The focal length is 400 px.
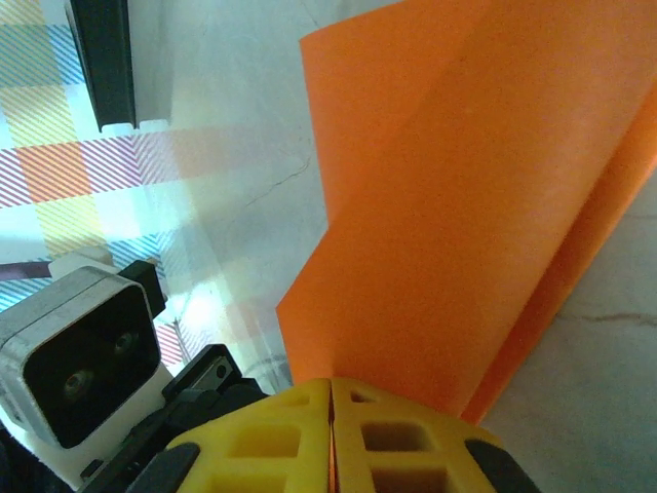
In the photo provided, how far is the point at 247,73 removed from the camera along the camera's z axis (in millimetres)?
149

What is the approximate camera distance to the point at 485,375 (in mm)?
76

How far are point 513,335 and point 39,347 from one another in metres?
0.11

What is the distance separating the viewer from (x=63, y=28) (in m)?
0.62

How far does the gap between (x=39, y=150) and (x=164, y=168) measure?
0.39 meters

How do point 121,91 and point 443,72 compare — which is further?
point 121,91

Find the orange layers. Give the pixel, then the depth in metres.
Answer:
(463,204), 0.067 metres

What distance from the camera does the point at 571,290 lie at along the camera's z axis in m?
0.06

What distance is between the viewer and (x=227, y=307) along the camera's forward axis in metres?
0.29

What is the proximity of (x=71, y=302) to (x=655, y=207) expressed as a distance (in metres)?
0.14

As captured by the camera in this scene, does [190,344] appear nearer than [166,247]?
No

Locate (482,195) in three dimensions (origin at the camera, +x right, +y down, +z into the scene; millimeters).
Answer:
(25, -8, 64)

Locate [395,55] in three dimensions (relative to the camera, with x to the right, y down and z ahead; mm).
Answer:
(13, -35, 72)

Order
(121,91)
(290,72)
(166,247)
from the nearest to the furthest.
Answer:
(290,72)
(121,91)
(166,247)

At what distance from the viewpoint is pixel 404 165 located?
0.07m

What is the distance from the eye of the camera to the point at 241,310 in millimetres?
250

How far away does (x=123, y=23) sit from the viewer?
0.36 metres

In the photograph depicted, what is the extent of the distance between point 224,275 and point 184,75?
4.90 inches
